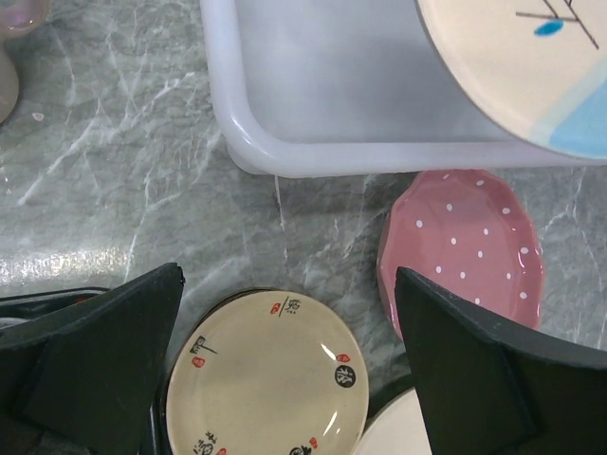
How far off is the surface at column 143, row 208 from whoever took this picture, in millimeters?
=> 288
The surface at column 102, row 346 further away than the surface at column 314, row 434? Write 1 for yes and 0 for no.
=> 0
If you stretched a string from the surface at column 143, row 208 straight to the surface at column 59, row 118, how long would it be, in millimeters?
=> 89
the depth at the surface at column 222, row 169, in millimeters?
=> 316
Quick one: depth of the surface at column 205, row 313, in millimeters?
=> 281
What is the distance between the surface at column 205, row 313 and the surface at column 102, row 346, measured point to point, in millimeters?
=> 195
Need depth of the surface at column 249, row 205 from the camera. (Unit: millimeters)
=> 321
